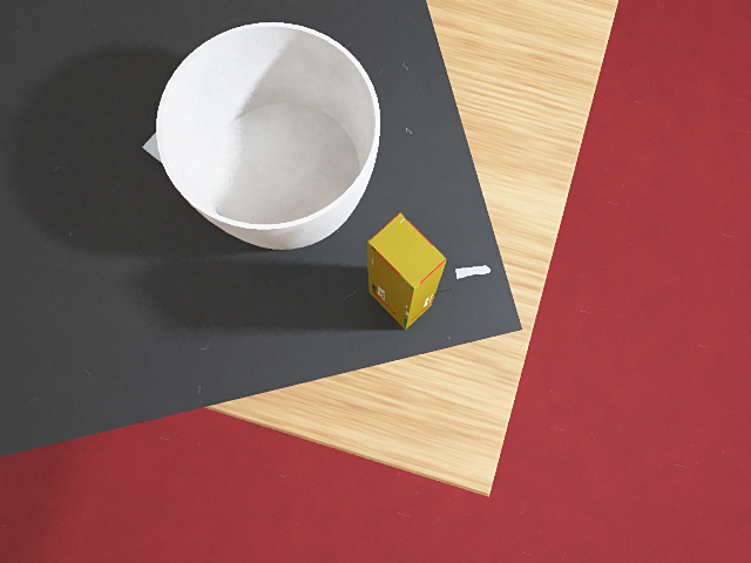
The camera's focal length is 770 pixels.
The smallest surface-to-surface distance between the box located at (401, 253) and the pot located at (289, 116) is 4.3 centimeters.
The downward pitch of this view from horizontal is 76°.
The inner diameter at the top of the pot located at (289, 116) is 15.4 centimeters.
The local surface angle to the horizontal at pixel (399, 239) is 0°.
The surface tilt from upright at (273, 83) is 11°.
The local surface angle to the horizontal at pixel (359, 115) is 81°.
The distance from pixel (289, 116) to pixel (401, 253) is 23.3 centimeters.
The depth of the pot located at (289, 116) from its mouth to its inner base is 9.7 centimeters.
